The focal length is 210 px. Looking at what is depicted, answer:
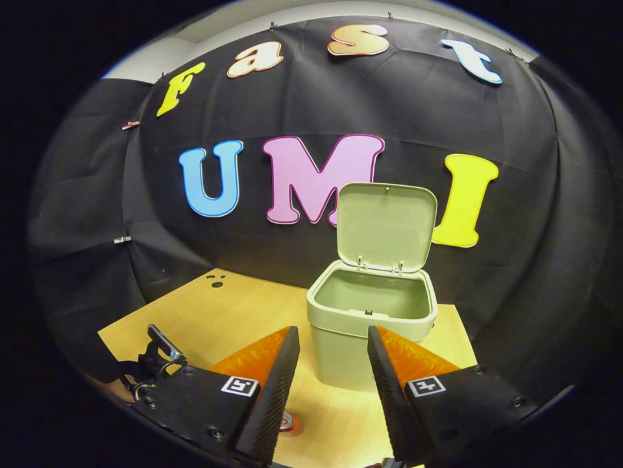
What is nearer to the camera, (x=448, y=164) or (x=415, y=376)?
(x=415, y=376)

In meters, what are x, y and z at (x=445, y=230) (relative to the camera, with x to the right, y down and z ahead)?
(0.374, -0.015, 0.497)

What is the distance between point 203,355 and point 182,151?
779 millimetres

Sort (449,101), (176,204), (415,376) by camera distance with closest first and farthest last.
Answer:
(415,376) → (449,101) → (176,204)

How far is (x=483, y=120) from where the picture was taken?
1.082 feet

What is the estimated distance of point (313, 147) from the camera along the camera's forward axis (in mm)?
530

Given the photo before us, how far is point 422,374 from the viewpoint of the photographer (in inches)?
2.68

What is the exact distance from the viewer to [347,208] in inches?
15.90

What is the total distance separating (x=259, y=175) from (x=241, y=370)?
620 mm

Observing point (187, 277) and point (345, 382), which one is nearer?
point (345, 382)

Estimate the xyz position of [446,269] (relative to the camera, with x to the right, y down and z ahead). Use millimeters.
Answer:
(428, 126, 551)

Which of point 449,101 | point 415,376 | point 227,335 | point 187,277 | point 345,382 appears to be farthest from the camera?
point 187,277

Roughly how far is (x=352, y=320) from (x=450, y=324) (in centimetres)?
53.2

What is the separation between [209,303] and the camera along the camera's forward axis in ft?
2.236

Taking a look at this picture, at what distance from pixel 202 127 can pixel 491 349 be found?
1396mm

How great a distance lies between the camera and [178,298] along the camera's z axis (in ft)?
2.298

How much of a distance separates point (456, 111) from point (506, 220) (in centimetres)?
38.8

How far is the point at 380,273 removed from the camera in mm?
414

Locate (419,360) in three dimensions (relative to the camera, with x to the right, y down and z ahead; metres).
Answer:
(0.057, 0.079, 0.082)

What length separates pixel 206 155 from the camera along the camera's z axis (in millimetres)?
612

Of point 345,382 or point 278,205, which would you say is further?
point 278,205

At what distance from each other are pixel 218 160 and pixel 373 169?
19.88 inches

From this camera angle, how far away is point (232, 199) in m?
0.668
